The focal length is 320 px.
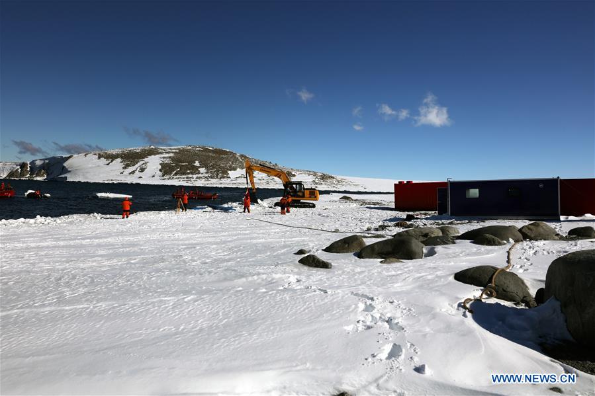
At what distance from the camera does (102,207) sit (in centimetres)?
3055

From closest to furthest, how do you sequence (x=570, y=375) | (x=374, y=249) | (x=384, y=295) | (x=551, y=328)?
1. (x=570, y=375)
2. (x=551, y=328)
3. (x=384, y=295)
4. (x=374, y=249)

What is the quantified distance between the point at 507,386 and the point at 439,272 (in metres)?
4.17

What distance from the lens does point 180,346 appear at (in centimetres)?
418

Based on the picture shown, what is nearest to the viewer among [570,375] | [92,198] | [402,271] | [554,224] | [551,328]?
[570,375]

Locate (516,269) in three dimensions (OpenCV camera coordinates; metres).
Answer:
(5.26, 1.72, 7.62)

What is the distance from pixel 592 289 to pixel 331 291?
3867mm

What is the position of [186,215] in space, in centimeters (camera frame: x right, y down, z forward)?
(-800, 125, 2298)

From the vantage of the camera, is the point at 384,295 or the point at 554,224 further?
the point at 554,224

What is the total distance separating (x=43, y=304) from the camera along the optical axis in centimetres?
577

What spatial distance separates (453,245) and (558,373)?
6871 millimetres

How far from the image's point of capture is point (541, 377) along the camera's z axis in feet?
12.0

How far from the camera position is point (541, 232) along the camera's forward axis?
37.6 ft

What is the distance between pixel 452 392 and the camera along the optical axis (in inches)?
132

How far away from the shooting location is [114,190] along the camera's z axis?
68.3 metres

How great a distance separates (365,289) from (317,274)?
1.46 meters

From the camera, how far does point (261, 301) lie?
5.78 m

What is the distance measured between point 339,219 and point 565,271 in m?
15.8

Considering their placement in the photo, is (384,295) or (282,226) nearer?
(384,295)

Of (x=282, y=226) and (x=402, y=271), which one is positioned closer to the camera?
(x=402, y=271)

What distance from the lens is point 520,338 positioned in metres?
4.54

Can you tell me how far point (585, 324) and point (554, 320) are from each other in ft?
1.73

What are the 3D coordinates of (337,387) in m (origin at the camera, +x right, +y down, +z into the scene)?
(0.43, 2.04, 3.40)
